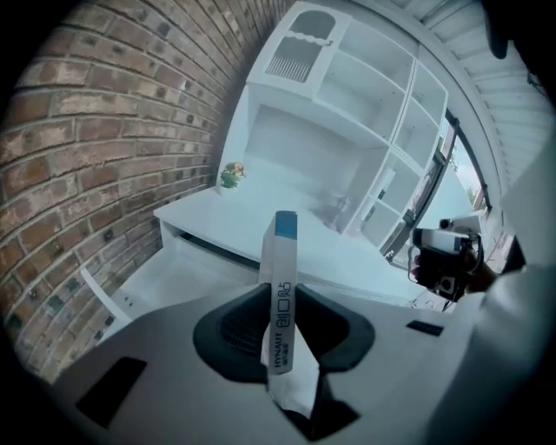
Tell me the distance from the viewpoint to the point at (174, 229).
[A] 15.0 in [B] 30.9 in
[A] 15.0 in
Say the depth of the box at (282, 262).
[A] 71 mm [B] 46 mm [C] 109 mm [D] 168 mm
[C] 109 mm
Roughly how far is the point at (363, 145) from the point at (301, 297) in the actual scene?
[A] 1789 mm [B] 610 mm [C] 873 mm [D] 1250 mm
[C] 873 mm
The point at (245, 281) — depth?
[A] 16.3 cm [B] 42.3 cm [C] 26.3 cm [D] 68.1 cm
[B] 42.3 cm
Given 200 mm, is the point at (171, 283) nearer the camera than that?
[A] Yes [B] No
[B] No
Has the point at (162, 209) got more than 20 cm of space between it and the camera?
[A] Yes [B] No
[A] Yes
